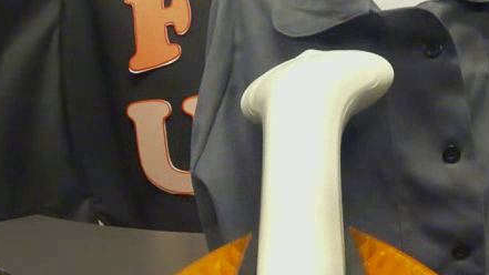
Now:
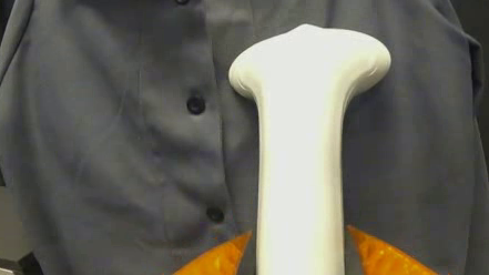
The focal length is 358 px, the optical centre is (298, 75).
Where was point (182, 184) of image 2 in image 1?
[434, 230]
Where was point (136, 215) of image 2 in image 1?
hidden
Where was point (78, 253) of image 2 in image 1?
out of view
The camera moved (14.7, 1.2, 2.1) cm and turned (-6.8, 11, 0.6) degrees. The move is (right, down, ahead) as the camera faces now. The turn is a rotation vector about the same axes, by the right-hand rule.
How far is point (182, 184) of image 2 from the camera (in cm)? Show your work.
Match in image 1: (434, 230)
Lens distortion: too large to triangulate
Depth ~ 25.1 cm
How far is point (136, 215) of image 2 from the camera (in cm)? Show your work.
Match in image 1: hidden, so can't triangulate
Depth ~ 24.8 cm
